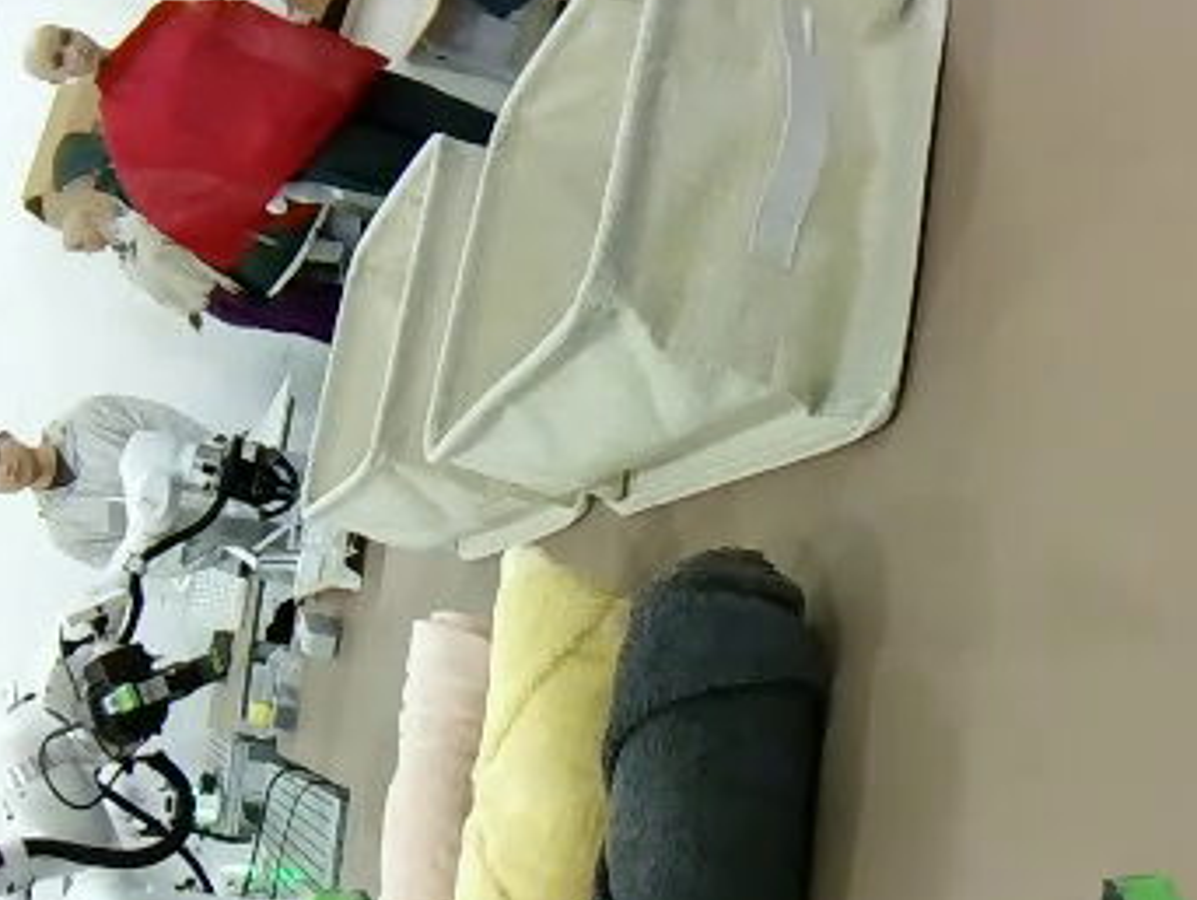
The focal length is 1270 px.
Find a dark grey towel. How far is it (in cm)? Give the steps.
Position in the image: (719, 681)
Edge pixels: (611, 825), (810, 845)
Size in pixels = sqrt((810 - 611)**2 + (845 - 825)**2) = 200 px
Physical size ~ 7.4 cm
Depth = focal length * physical size / size in pixels = 1270 * 7.4 / 200 = 47.0 cm
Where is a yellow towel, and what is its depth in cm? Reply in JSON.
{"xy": [533, 831], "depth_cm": 60.5}
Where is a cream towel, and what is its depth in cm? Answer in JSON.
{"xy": [449, 663], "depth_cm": 77.8}
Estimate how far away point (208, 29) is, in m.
2.935
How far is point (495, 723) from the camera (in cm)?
63.3
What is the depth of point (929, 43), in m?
0.506
